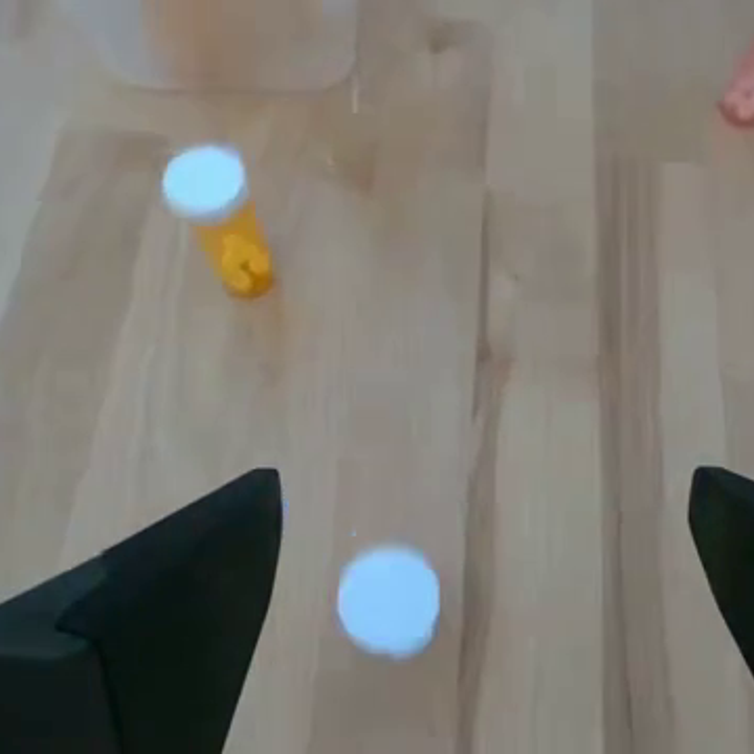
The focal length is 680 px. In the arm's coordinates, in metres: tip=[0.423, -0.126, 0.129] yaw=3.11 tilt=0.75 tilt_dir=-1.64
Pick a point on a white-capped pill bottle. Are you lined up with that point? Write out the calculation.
White-capped pill bottle: at (384, 600)
Going straight down, the gripper lands at: (448, 588)
Offset right in the picture ≈ -0.020 m
Offset up in the picture ≈ -0.010 m
Picture right, in the arm's axes = (cos(yaw), sin(yaw)) = (cos(3.11), sin(3.11)) = (-1.000, 0.032)
Picture up, in the arm's axes = (-sin(yaw), cos(yaw)) = (-0.032, -1.000)
Move = offset right * picture right + offset up * picture up = -0.020 * (-1.000, 0.032) + (-0.010) * (-0.032, -1.000) = (0.020, 0.009) m
Target = tip + move = (0.423, -0.126) + (0.020, 0.009) = (0.443, -0.117) m
Length of the move = sqrt(0.020^2 + 0.009^2) = 0.022 m
Lined up (within 0.02 m)? 0.022 >= 0.02, so no
